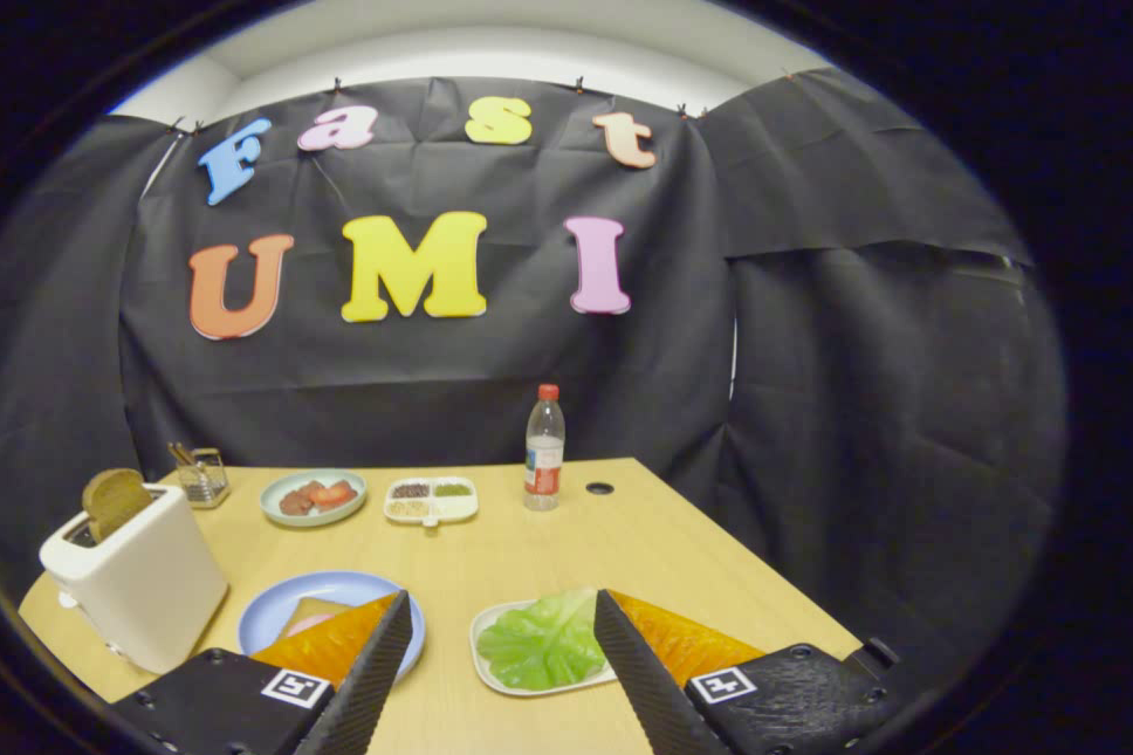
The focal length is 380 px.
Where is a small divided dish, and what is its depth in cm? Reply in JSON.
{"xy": [431, 501], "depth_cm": 61.9}
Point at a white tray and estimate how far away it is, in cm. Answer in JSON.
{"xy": [483, 670], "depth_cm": 27.7}
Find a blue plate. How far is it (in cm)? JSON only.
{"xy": [269, 609], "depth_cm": 30.8}
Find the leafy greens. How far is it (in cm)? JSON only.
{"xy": [541, 642], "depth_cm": 31.0}
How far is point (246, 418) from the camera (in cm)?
78.0
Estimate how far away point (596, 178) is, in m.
0.79
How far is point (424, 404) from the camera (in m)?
0.89
